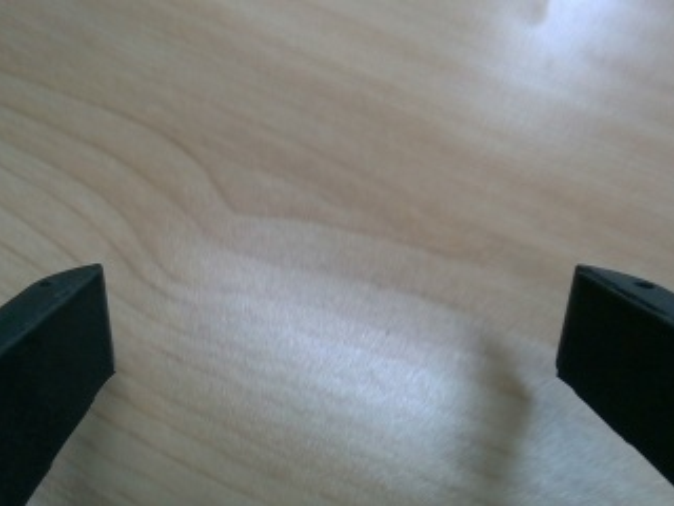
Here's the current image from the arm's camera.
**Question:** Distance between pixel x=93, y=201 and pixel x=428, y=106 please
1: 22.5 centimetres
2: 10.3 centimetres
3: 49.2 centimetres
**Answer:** 2

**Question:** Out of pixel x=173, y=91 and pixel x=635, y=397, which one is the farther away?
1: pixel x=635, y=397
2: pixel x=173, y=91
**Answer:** 2

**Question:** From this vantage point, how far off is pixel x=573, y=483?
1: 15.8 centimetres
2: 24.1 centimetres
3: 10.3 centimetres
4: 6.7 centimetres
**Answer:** 3

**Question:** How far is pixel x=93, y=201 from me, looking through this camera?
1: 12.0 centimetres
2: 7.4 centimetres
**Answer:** 1

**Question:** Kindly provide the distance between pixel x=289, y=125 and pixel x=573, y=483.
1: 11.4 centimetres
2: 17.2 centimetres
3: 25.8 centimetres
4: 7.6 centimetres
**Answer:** 1

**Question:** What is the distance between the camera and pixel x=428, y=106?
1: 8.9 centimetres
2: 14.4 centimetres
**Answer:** 2

